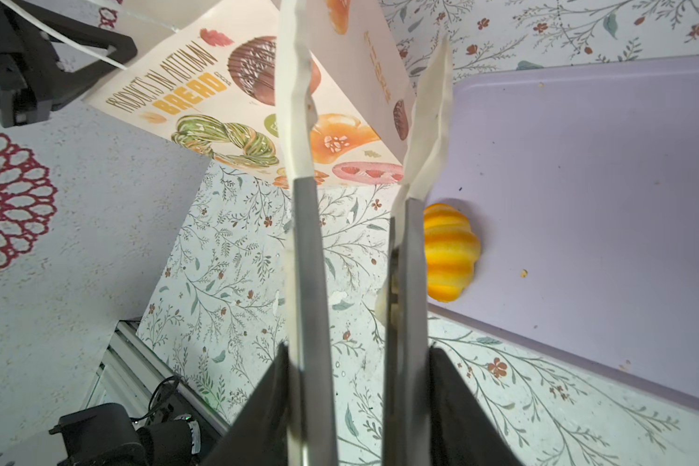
| tool tip to the lilac tray located at (630, 179) along axis (millimetres) | 189 |
| the lilac tray located at (630, 179) lateral displacement (millimetres) | right 241 |
